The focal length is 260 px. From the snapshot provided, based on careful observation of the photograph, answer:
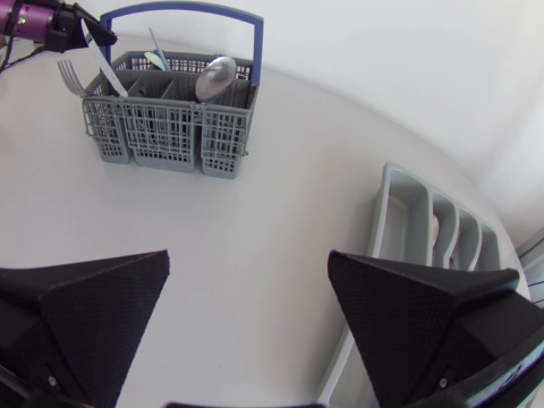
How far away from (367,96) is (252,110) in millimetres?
437

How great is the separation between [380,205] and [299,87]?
379 millimetres

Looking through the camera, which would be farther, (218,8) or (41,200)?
(41,200)

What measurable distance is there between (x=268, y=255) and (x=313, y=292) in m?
0.070

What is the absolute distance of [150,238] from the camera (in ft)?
0.915

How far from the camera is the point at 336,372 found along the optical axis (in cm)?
20.2

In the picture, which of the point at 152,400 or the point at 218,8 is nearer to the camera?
the point at 152,400

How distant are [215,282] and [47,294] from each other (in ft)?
0.799

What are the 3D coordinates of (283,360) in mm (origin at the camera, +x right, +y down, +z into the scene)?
(15, 164, 233)

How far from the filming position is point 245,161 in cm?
38.5

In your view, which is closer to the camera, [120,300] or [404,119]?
[120,300]

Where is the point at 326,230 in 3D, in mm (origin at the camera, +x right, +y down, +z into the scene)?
(75, 36, 343)

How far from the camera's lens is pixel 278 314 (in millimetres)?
263

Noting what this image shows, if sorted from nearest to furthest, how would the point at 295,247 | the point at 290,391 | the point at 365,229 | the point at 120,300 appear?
the point at 120,300 < the point at 290,391 < the point at 295,247 < the point at 365,229

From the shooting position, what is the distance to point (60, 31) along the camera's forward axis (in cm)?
17.4

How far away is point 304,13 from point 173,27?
39.4 centimetres

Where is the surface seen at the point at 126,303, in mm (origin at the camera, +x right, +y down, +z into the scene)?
(-46, 32, 68)

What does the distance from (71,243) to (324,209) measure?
1.127ft

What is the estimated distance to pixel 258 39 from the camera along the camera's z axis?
26.7cm

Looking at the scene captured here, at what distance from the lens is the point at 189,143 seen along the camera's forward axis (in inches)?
11.76

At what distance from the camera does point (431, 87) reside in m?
0.486

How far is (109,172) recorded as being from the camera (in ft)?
1.037

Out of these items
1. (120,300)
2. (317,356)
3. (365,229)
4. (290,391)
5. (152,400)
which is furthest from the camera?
(365,229)
